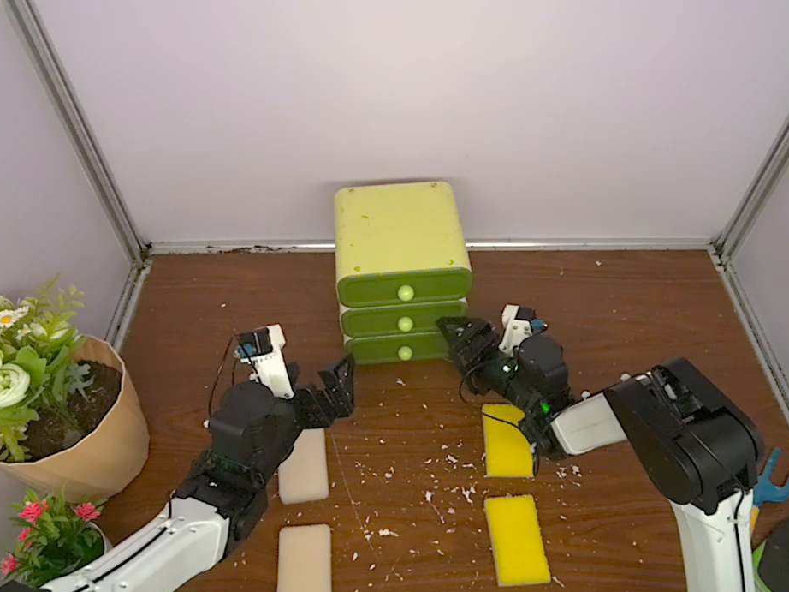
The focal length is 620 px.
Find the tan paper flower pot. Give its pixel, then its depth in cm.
(109, 458), 79.2 cm
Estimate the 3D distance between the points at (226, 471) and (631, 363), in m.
0.712
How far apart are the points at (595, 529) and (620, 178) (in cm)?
61.8
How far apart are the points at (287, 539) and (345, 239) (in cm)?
43.7
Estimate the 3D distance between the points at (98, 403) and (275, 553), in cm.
32.7
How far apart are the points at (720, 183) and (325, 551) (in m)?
0.936
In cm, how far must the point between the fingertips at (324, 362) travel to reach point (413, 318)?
18.4
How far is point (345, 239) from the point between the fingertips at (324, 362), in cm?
20.2
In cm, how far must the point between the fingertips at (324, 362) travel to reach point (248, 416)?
21.9
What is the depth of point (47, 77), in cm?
95.5
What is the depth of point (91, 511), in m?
0.788
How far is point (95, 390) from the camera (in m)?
0.890
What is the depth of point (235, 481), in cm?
66.9
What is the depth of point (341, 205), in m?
0.989
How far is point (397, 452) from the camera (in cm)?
96.0
